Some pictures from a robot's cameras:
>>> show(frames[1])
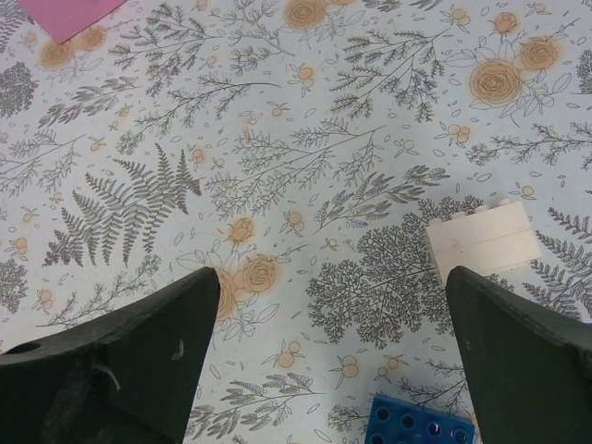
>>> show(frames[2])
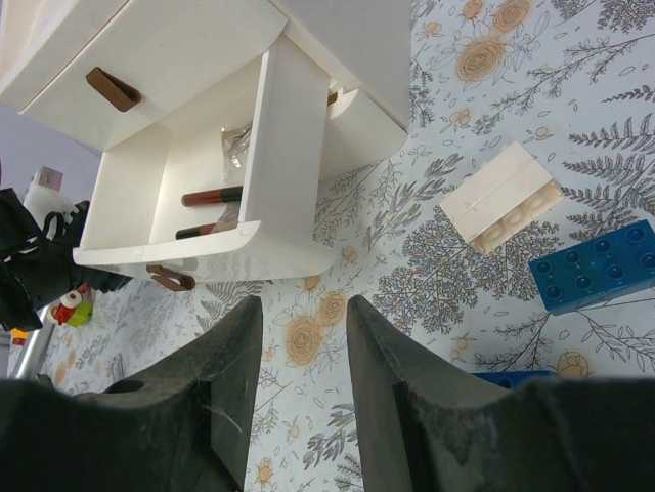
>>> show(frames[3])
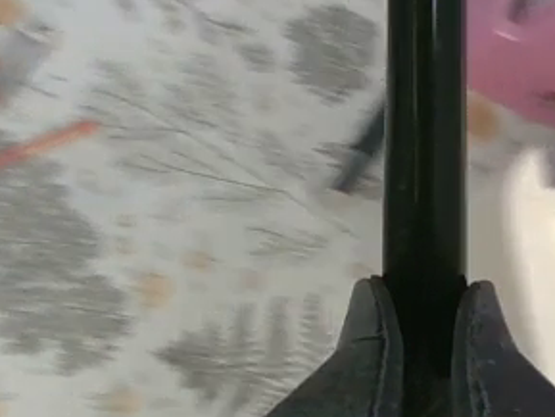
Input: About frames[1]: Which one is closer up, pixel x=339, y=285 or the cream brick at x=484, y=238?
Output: cream brick at x=484, y=238
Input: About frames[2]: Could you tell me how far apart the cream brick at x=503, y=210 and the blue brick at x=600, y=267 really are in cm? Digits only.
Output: 6.3
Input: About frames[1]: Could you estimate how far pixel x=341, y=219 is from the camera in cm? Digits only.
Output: 30.8
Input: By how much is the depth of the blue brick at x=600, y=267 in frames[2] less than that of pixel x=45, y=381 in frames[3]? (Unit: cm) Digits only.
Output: 18.5
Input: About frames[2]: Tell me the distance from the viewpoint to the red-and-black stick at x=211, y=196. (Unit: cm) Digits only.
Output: 38.1
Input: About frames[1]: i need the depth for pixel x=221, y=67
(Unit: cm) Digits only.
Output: 37.6
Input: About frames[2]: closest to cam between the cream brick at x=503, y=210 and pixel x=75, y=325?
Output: cream brick at x=503, y=210
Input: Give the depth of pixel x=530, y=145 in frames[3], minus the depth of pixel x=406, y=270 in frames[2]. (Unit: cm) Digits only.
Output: 15.9
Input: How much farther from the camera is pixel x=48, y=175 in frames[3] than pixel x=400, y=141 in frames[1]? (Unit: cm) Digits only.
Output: 14.1
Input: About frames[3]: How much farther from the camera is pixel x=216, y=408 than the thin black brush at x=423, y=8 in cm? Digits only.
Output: 33.2
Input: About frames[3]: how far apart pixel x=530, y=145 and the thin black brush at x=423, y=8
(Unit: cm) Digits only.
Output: 41.8
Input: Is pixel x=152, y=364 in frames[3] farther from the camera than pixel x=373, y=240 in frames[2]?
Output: yes
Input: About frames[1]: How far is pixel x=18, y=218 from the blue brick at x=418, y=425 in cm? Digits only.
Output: 38.7
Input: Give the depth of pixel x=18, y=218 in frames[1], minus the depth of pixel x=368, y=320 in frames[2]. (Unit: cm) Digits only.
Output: 27.4
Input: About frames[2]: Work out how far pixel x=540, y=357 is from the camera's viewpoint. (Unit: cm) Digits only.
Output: 27.4
